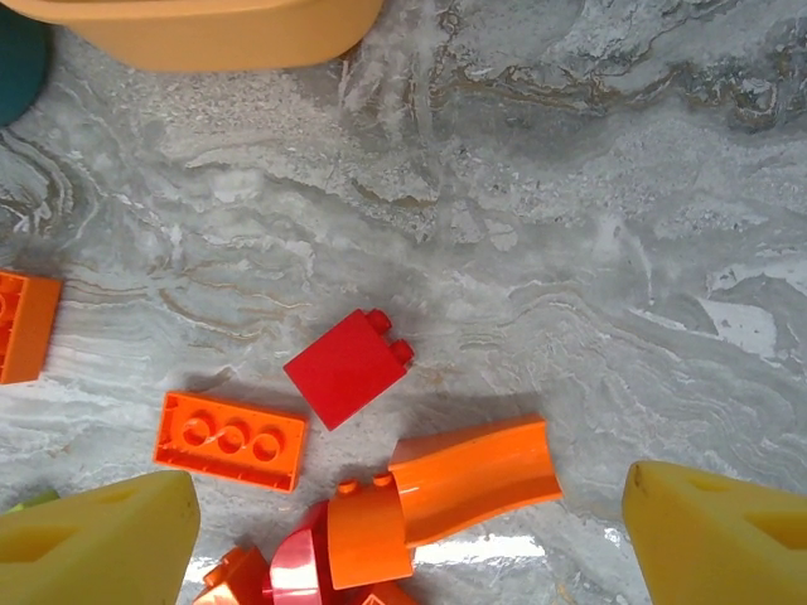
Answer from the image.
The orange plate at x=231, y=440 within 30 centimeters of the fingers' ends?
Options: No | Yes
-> Yes
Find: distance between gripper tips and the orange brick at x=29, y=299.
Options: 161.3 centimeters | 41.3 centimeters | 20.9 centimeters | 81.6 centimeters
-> 20.9 centimeters
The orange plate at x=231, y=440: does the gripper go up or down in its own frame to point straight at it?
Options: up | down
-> down
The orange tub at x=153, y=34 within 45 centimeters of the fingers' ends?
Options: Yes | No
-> Yes
